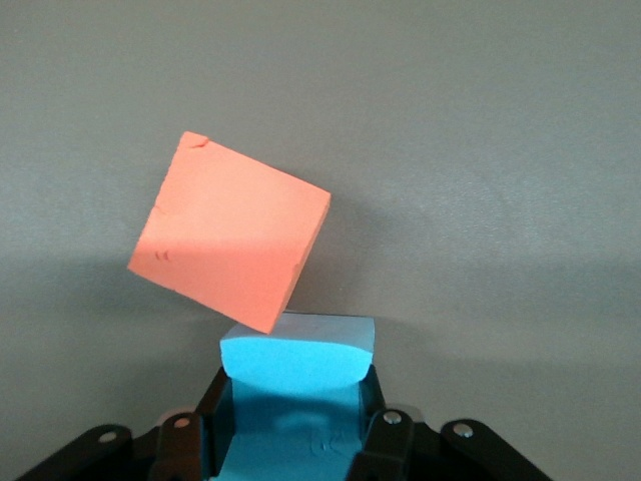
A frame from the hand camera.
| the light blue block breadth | 5.6 centimetres |
